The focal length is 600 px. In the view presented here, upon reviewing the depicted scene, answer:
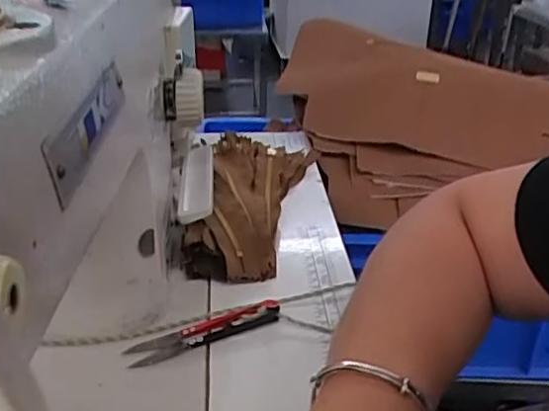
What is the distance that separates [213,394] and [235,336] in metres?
0.05

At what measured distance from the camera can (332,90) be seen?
0.75 meters

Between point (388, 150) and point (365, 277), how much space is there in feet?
1.09

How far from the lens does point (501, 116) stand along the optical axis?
2.270 ft

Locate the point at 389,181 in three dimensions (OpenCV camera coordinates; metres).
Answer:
(0.130, -0.028, 0.686)

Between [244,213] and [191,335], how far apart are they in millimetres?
135

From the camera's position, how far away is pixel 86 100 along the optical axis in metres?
0.23

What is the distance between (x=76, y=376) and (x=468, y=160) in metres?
0.49

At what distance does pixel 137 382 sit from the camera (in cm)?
36.2

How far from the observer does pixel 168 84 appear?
1.378 ft

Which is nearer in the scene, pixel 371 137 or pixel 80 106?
pixel 80 106

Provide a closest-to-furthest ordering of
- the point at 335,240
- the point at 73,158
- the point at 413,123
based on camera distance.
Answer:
the point at 73,158 → the point at 335,240 → the point at 413,123

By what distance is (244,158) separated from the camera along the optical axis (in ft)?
1.95

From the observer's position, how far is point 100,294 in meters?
0.38

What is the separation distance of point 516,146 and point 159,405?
522 millimetres

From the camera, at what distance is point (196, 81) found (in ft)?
1.40

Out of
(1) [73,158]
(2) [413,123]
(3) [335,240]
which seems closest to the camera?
(1) [73,158]

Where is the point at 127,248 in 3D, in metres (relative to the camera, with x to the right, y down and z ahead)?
(-0.091, 0.027, 0.364)

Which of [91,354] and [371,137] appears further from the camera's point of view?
[371,137]

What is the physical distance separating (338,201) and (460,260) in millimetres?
335

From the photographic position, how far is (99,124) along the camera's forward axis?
235mm

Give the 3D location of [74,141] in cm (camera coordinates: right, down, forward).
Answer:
(-7.0, -2.2, 20.6)
